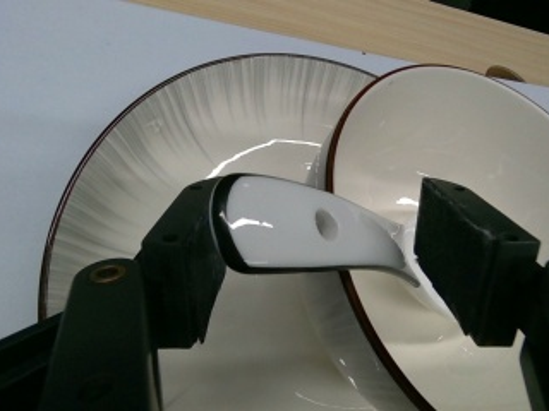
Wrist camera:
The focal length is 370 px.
distance from the white ceramic spoon at (280,232) to the plate at (196,129) is roughly 0.099 m
The white ceramic spoon at (280,232) is at a depth of 0.062 m.
Along the camera's viewing axis, the plate at (196,129) is 0.150 m out.
The bowl at (493,144) and pixel (64,103) differ in depth, and the closer of them is the bowl at (493,144).
